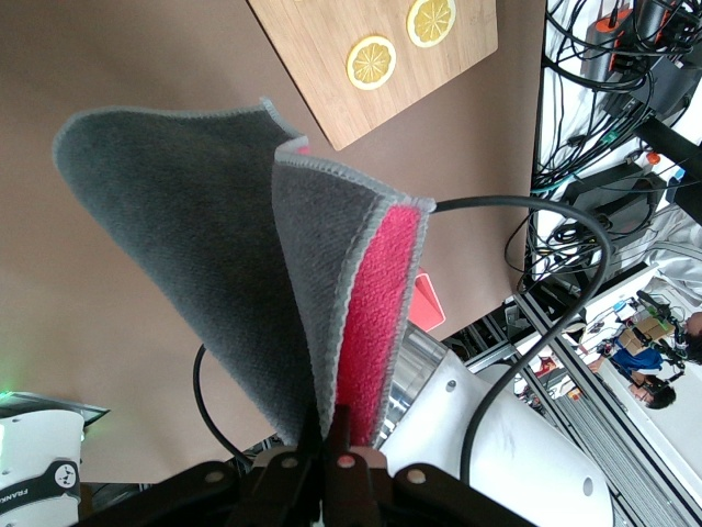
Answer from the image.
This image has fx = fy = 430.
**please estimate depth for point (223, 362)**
19.3 cm

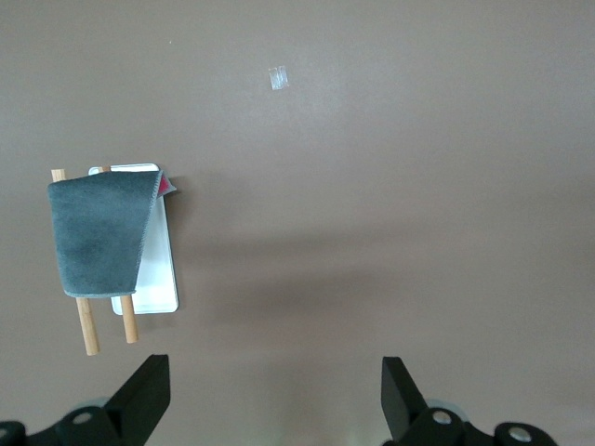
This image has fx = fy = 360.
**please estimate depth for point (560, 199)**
54.4 cm

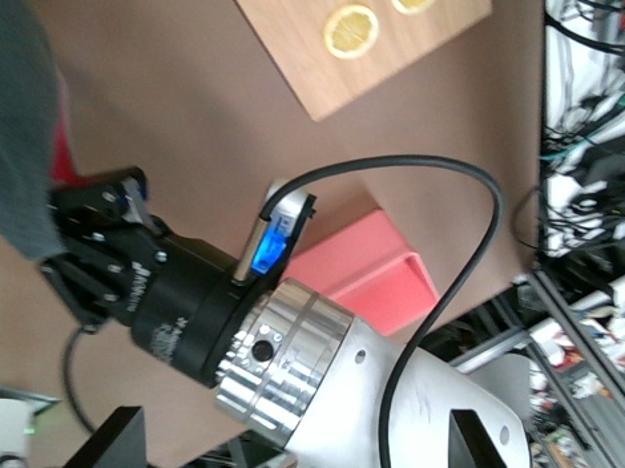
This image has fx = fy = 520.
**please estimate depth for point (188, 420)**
117.2 cm

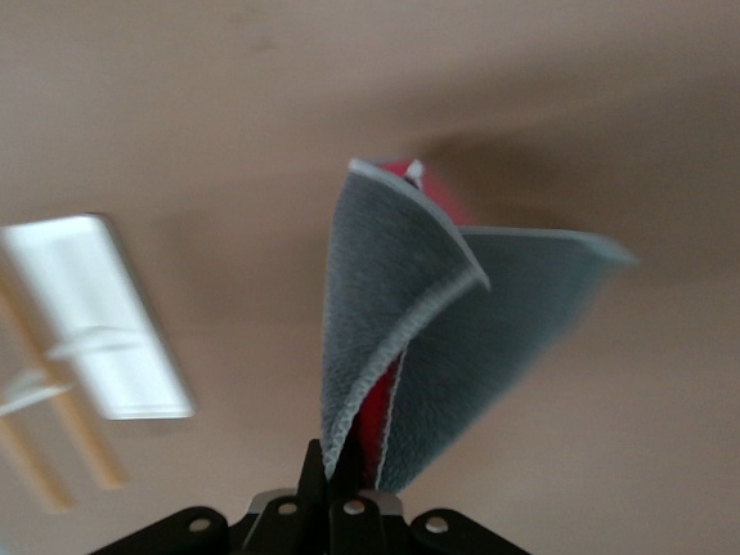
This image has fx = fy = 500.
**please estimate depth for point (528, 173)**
36.0 cm

